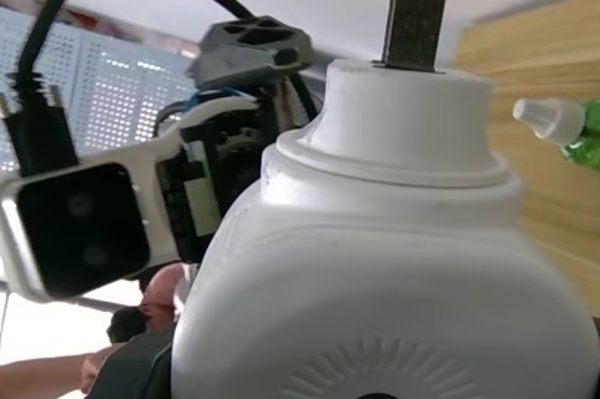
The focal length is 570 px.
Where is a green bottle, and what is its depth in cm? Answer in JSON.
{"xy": [596, 132], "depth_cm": 37.9}
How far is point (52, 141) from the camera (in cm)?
19.9
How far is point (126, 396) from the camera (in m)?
0.07
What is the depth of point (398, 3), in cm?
7.5
